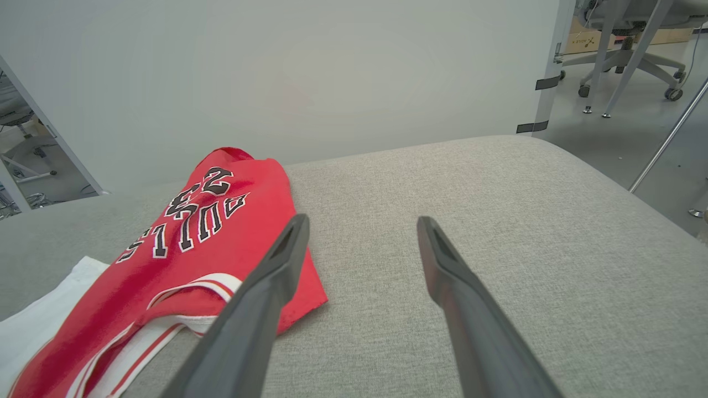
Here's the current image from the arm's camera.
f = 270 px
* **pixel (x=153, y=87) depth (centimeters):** 59.0
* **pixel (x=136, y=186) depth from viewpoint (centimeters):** 76.3
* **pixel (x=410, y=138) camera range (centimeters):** 63.5
